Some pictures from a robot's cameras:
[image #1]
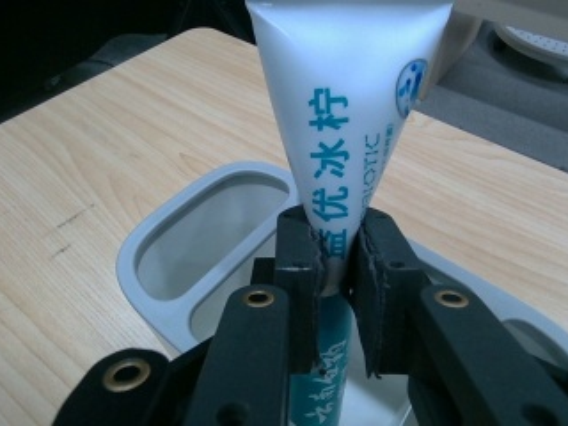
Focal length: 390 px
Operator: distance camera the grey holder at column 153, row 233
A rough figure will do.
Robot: 14 cm
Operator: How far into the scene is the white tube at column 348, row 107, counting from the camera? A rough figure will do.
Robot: 7 cm
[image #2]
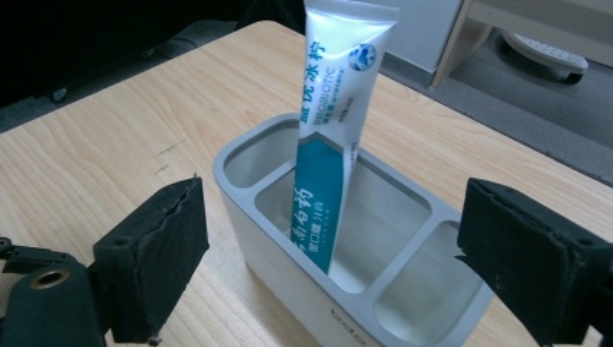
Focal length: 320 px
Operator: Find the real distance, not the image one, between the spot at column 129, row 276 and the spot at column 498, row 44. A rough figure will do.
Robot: 200 cm
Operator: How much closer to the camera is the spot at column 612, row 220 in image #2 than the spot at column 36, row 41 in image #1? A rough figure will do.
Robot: 94 cm
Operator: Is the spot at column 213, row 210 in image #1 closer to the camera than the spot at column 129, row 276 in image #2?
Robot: Nope
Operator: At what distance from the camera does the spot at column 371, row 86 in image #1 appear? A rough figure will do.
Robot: 7 cm
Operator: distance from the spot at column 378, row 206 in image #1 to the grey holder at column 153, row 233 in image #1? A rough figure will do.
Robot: 19 cm
